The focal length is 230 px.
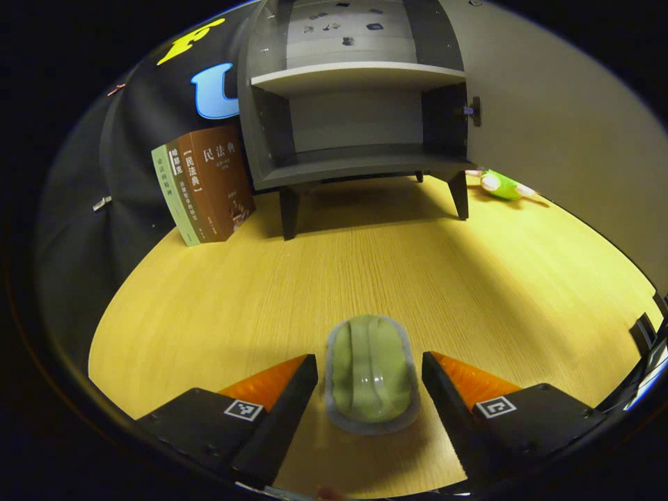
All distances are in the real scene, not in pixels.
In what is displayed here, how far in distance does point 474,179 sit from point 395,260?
1.690ft

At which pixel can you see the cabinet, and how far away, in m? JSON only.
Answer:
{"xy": [353, 118], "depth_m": 0.487}

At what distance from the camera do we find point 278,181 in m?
0.322

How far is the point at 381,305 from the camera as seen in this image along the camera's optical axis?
0.823 feet

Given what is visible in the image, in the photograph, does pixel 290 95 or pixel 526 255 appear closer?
pixel 526 255

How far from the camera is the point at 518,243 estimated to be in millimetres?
292

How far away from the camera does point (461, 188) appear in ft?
1.115

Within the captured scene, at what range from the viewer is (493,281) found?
0.791 ft

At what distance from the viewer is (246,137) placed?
0.917ft

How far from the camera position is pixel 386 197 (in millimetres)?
516

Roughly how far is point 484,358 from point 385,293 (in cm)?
14.9

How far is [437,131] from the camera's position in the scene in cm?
39.6

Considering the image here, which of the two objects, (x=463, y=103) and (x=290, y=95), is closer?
(x=463, y=103)

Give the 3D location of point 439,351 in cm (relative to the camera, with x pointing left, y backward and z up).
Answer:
(-10.2, -18.4, -11.6)

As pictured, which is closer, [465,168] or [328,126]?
[465,168]

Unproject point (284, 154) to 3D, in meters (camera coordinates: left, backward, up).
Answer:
(0.115, -0.446, 0.239)

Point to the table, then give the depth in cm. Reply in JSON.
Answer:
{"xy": [256, 292], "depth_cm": 30.3}

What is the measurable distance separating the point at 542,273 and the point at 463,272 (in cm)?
14.1

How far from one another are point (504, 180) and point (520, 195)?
66 millimetres

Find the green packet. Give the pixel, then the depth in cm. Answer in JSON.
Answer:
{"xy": [371, 372], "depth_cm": 13.2}
